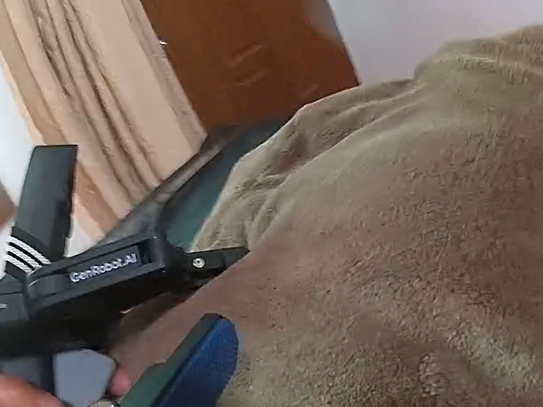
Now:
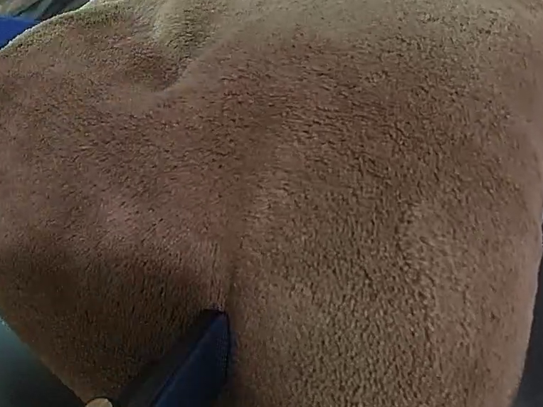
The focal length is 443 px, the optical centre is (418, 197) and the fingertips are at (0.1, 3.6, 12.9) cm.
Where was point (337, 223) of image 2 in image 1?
[366, 366]
